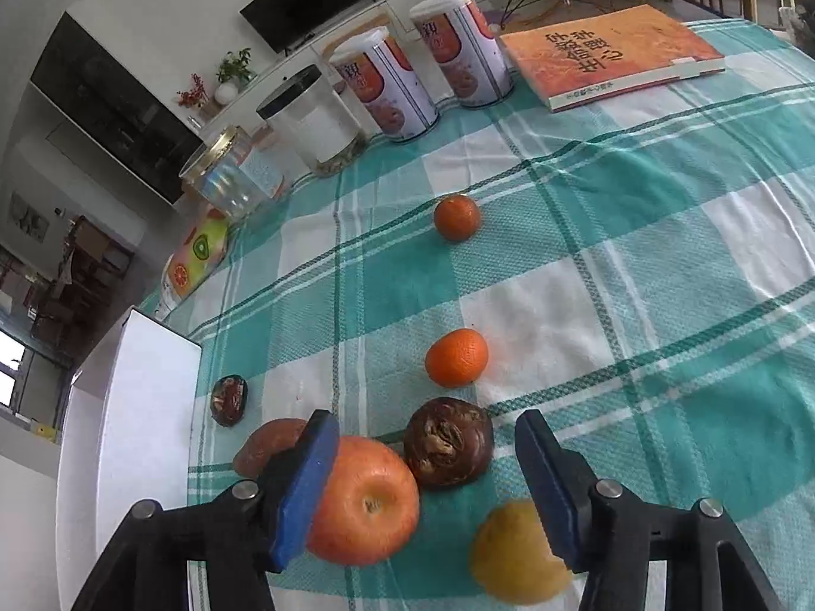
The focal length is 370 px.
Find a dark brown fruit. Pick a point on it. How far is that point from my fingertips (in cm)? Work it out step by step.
Where the fingertips would meet: at (428, 424), depth: about 12.9 cm
Dark brown fruit: at (449, 444), depth: about 16.5 cm
Ahead = object depth - fingertip depth = 16.5 - 12.9 = 3.6 cm
Right of the fingertips: about 1.0 cm
Down from the fingertips: about 2.0 cm
Straight-line distance = sqrt(ahead^2 + right^2 + down^2) = sqrt(3.6^2 + 1.0^2 + 2.0^2) = 4.2 cm
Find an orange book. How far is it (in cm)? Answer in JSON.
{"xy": [611, 55], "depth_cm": 24.1}
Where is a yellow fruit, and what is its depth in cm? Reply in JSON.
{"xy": [515, 554], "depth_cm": 11.3}
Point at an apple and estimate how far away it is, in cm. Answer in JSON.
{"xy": [363, 500], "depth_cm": 14.3}
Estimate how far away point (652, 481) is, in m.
0.135
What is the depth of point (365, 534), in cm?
13.8
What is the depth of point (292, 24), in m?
1.798
